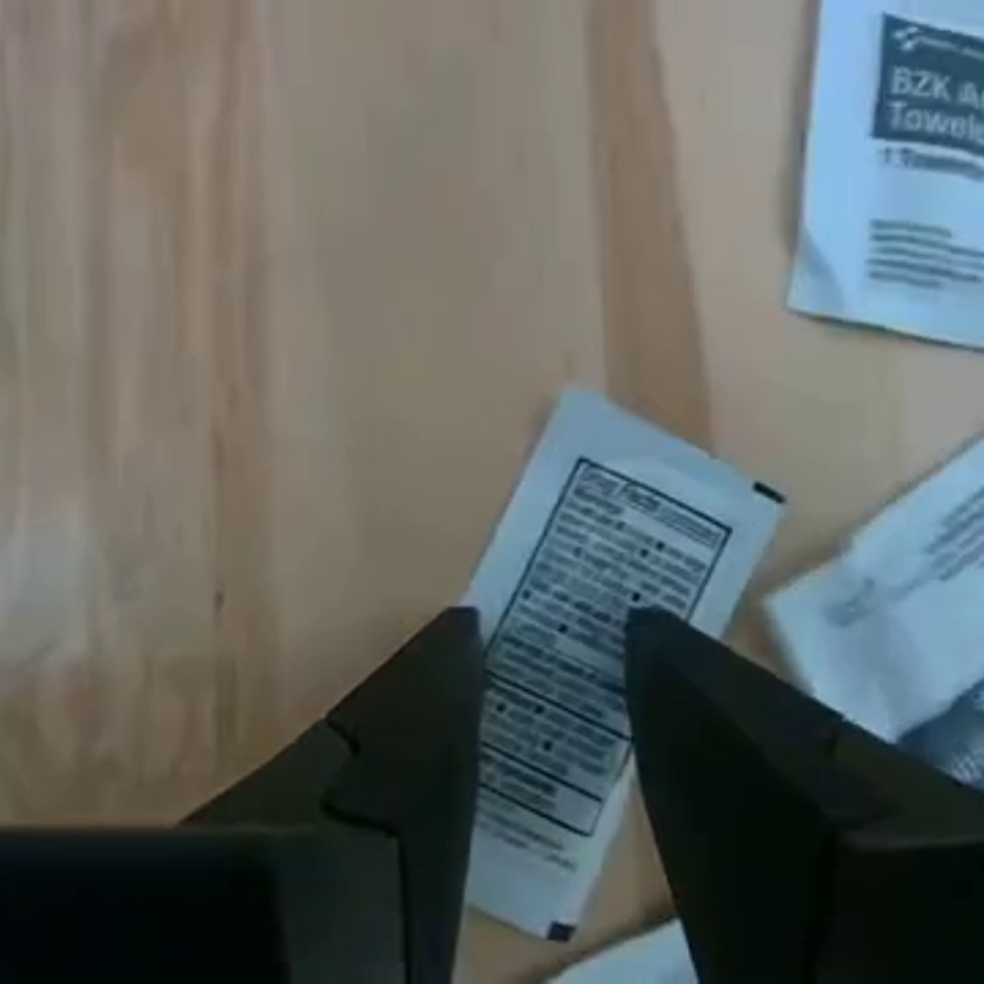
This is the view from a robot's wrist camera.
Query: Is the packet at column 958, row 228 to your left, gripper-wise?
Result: no
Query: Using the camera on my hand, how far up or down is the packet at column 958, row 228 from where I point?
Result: 4.9 centimeters up
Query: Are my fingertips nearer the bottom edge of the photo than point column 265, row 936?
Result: no
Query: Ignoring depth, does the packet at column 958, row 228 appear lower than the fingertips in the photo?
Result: no
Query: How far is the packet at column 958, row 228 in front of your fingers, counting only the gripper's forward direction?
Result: 3.3 centimeters
